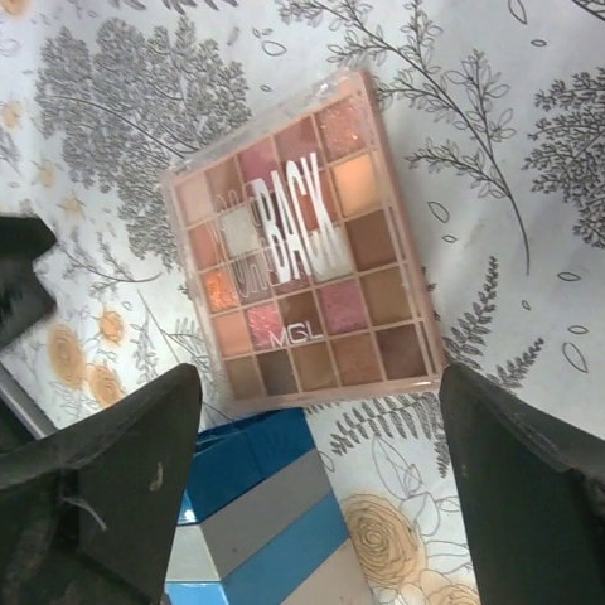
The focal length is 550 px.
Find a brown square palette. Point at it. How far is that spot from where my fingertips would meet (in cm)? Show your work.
Where the fingertips would meet: at (319, 376), depth ≈ 14.9 cm
Brown square palette: at (282, 198), depth ≈ 20.8 cm
Ahead = object depth - fingertip depth = 20.8 - 14.9 = 5.9 cm
Right of the fingertips ≈ -1.4 cm
Down from the fingertips ≈ -6.0 cm
Straight-line distance = sqrt(ahead^2 + right^2 + down^2) = sqrt(5.9^2 + (-1.4)^2 + (-6.0)^2) = 8.5 cm
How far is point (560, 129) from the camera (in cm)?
14.9
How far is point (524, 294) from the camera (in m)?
0.162
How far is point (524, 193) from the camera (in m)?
0.157
